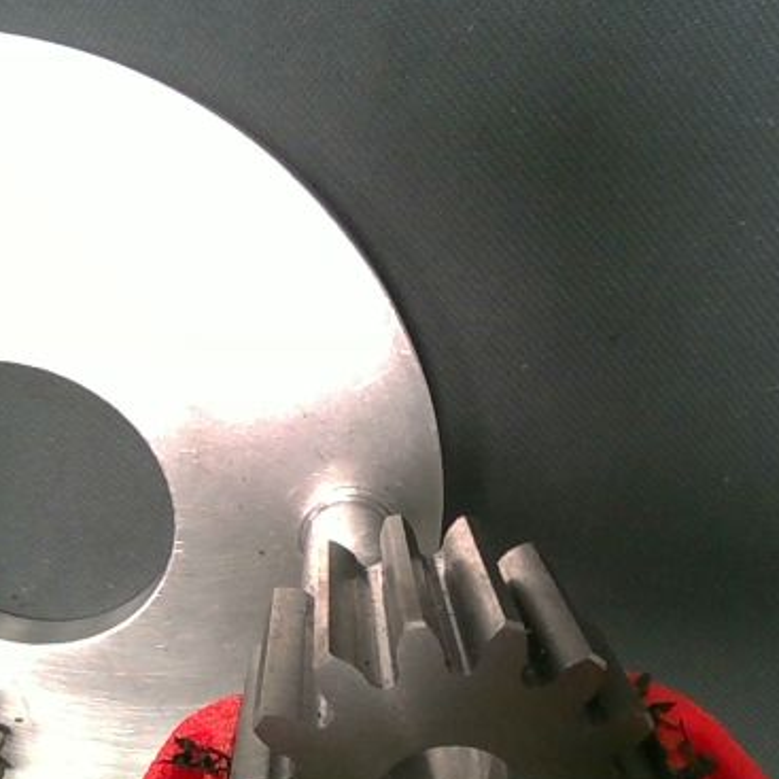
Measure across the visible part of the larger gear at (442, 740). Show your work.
Real span ≈ 3.9 cm
Opposite edges: (245, 715), (651, 767)
Span in pixels = √((651 − 245)² + (767 − 715)²) = 409 px
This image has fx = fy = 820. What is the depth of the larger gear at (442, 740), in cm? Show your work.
Depth = focal length × real span ÷ span in pixels = 820 × 3.9 ÷ 409 = 7.8 cm
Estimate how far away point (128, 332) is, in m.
0.121
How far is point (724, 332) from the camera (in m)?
0.130
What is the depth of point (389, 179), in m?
0.119
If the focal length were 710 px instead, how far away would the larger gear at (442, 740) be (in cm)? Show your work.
Depth = focal length × real span ÷ span in pixels = 710 × 3.9 ÷ 409 = 6.8 cm
